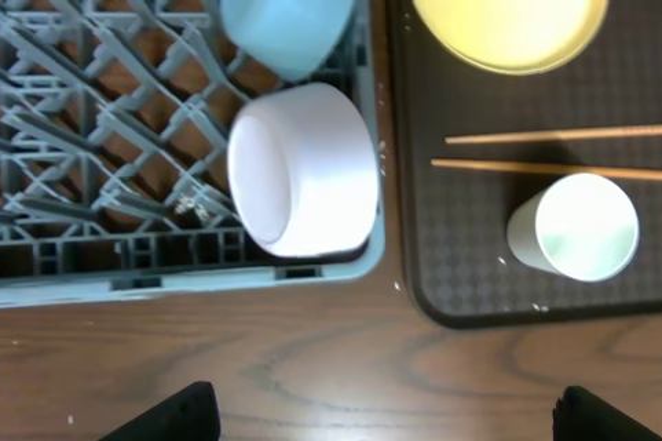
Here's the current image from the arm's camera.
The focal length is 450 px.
Should you shift left or right to be lined up with the black tray at (635, 83)? Use a full sentence. With the gripper as reference, the black tray at (635, 83) sits to the right.
how far is the thin wooden chopstick at (527, 167) off the gripper centerline, left or right? Use a full sentence. I need to move sideways to line up with the thin wooden chopstick at (527, 167), and the move is 123 millimeters to the right.
Measured only along the gripper's pointing direction, how far away from the fingertips is the black tray at (635, 83)? Use a full sentence. Only counting the approach direction, the black tray at (635, 83) is forward of the fingertip plane by 373 millimeters.
how far do the fingers have to go forward to get to the cup at (573, 228)
Use a full sentence. Moving straight along its axis, the tool tip reaches the level of the cup at (573, 228) after 218 millimeters.
What is the distance between the camera and the thin wooden chopstick at (527, 167)? Use a full sentence. The camera's distance to the thin wooden chopstick at (527, 167) comes out to 398 millimeters.
